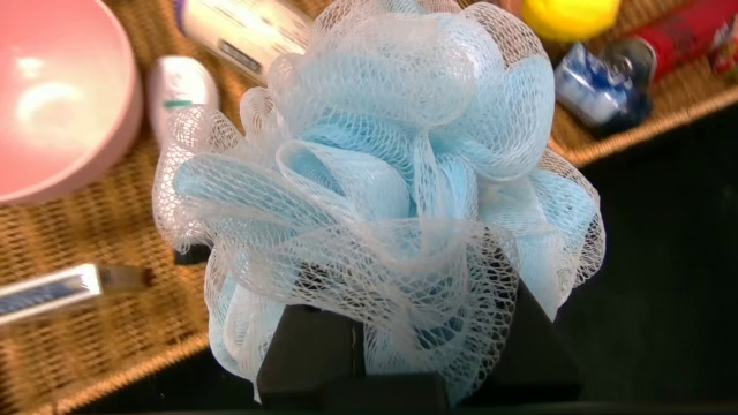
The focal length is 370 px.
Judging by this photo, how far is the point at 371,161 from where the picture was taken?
8.3 cm

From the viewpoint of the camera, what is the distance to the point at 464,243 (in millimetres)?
74

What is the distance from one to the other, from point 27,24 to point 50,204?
12.3cm

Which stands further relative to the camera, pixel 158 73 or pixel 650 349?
pixel 650 349

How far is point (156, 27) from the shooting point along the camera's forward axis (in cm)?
29.8

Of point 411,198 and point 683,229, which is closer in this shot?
point 411,198

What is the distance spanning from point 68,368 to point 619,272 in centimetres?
43.6

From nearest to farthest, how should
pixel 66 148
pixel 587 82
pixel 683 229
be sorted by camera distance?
pixel 66 148 < pixel 587 82 < pixel 683 229

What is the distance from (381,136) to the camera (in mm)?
88

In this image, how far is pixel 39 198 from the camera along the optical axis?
0.697 ft

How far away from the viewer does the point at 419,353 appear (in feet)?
0.246

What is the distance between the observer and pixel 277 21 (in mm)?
253

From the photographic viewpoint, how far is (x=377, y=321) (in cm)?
7.6

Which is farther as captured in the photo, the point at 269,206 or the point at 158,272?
the point at 158,272

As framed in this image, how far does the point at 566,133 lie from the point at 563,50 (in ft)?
0.245

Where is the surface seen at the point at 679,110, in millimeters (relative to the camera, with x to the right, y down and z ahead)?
(321, -97, 373)

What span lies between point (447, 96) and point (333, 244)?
4.3cm

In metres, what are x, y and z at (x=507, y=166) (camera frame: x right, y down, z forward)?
(0.036, -0.010, 0.091)

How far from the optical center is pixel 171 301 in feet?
0.857

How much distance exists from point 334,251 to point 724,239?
0.452 m

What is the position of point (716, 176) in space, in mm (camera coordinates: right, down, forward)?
(357, -29, 371)

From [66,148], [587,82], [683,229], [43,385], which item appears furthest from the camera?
[683,229]

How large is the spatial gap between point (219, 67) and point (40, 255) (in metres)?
0.187
